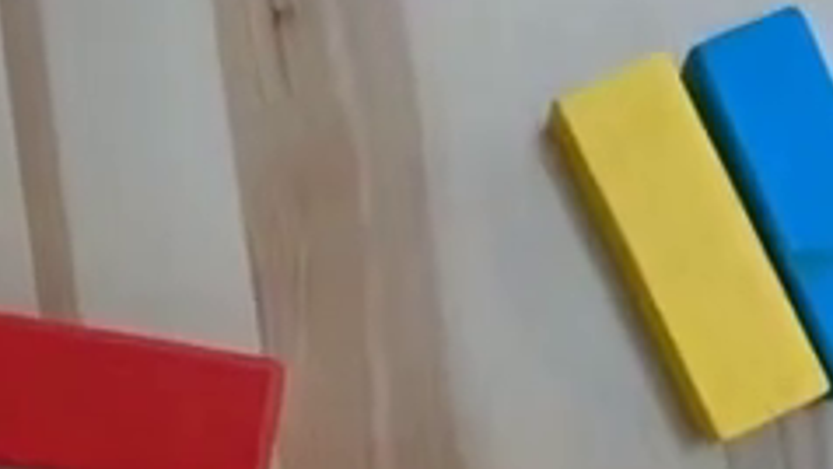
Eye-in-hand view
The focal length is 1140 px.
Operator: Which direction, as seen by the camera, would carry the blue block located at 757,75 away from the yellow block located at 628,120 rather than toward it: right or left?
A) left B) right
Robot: B)
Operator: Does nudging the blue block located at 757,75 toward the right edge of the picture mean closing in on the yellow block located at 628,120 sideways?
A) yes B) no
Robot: B)
